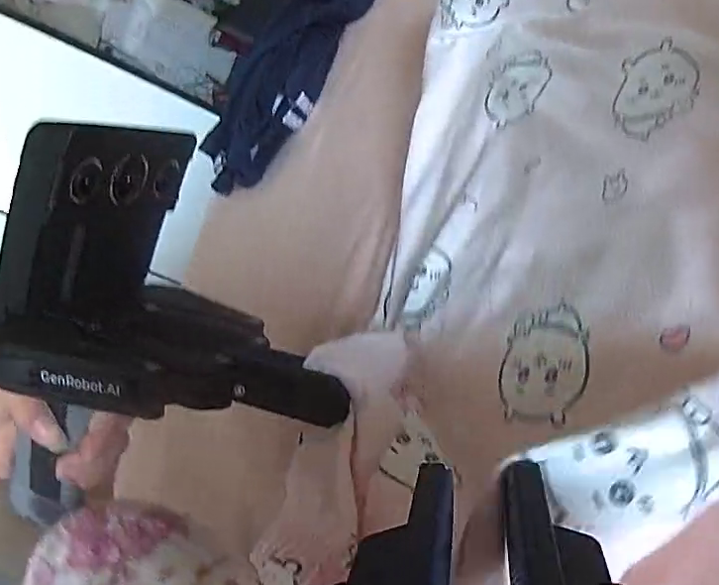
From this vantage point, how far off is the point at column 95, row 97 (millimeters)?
1216 mm
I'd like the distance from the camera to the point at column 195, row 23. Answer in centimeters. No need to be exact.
137 cm
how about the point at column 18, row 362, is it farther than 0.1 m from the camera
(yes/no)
yes
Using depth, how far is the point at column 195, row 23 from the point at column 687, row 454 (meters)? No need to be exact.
1.51 m
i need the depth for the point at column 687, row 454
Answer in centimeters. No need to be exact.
12 cm
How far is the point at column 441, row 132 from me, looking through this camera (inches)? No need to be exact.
11 in
